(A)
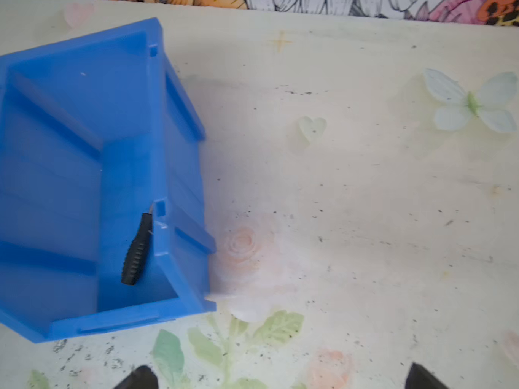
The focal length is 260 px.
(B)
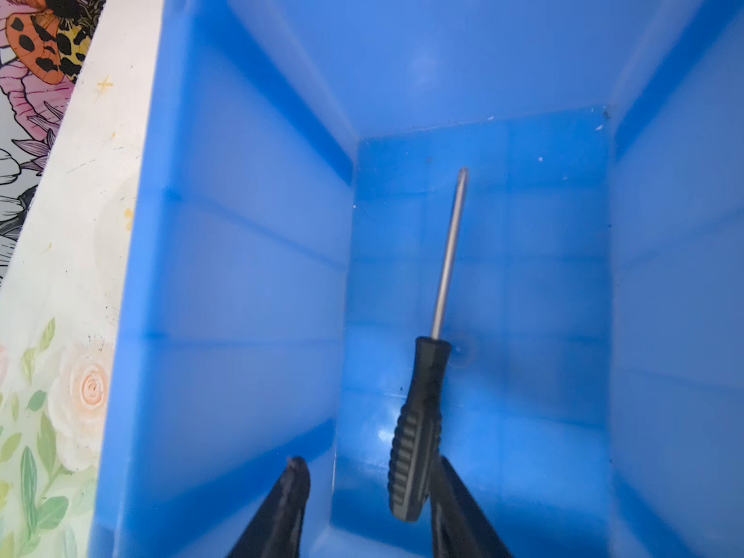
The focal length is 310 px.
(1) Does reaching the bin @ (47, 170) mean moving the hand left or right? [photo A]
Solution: Left.
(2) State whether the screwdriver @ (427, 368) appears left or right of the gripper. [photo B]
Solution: Right.
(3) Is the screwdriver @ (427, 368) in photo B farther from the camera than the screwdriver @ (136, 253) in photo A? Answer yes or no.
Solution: No.
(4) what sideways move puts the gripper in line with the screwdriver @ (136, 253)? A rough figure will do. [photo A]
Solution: 15 cm left.
